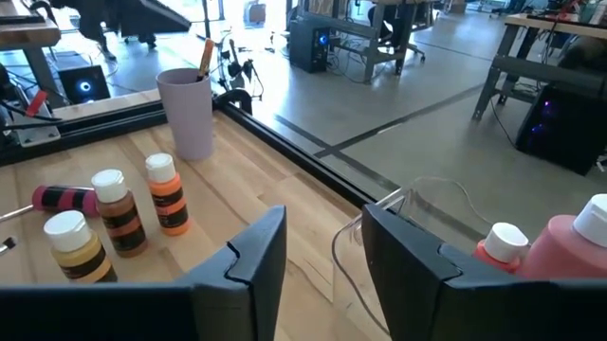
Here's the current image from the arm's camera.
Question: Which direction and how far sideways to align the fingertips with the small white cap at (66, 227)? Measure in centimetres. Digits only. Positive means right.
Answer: -19.8

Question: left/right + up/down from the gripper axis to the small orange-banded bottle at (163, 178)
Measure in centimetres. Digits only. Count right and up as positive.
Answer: [-15.9, -7.0]

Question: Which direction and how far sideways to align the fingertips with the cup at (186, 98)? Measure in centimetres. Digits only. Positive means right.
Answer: -17.8

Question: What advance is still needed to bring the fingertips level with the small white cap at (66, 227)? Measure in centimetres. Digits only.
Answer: 11.4

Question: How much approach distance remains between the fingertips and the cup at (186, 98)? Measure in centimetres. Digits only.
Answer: 35.2

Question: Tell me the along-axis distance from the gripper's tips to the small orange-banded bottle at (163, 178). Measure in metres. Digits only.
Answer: 0.206

